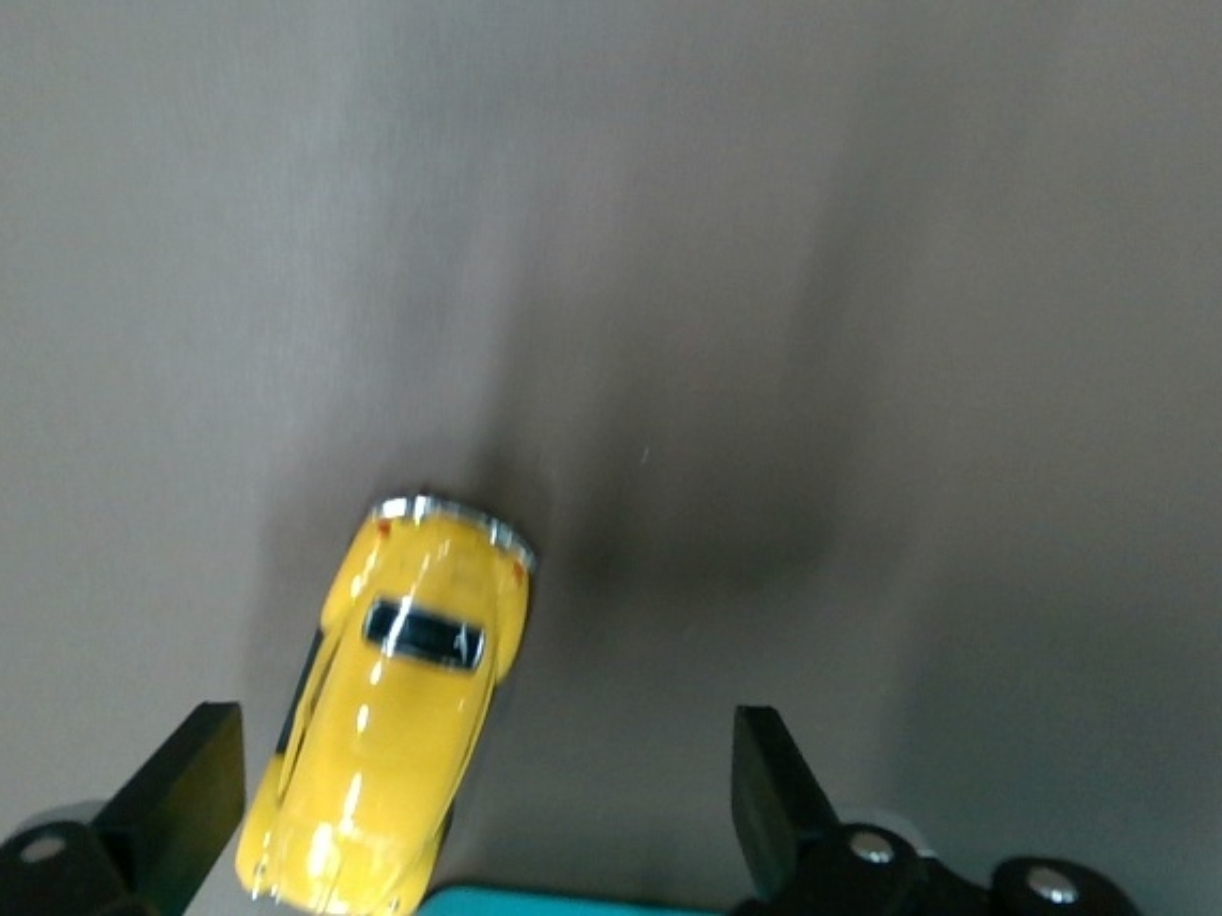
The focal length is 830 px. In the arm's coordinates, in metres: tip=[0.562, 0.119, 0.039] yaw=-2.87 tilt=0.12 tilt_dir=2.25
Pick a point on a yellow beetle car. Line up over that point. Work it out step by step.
Yellow beetle car: at (424, 611)
Going straight down, the gripper lands at: (492, 680)
Offset right in the picture ≈ -0.014 m
Offset up in the picture ≈ 0.017 m
Picture right, in the arm's axes = (cos(yaw), sin(yaw)) = (cos(-2.87), sin(-2.87)) = (-0.963, -0.268)
Picture up, in the arm's axes = (-sin(yaw), cos(yaw)) = (0.268, -0.963)
Move = offset right · picture right + offset up · picture up = -0.014 · (-0.963, -0.268) + 0.017 · (0.268, -0.963) = (0.018, -0.013) m
Goal = tip + move = (0.562, 0.119) + (0.018, -0.013) = (0.580, 0.106) m
Distance to move = √(0.018² + (-0.013)²) = 0.022 m
Lined up before moving (within 0.02 m)? 0.022 ≥ 0.02, so no
